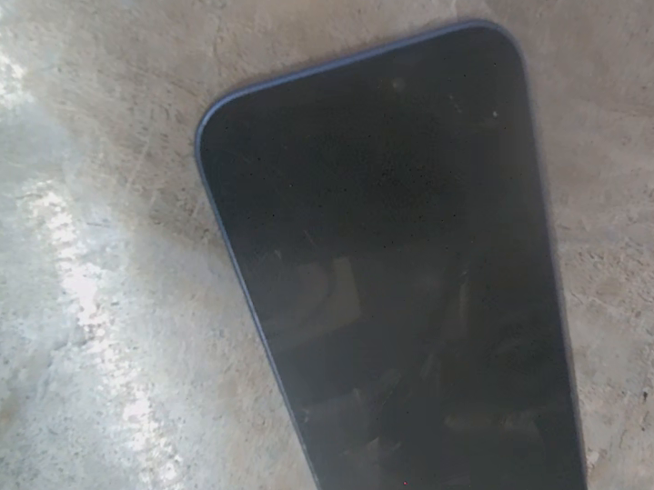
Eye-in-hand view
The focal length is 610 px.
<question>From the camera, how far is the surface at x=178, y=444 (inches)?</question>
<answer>6.3</answer>
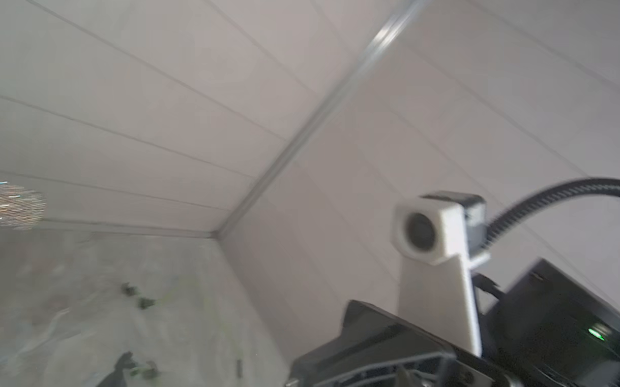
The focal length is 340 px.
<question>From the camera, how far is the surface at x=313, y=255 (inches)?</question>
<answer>33.8</answer>
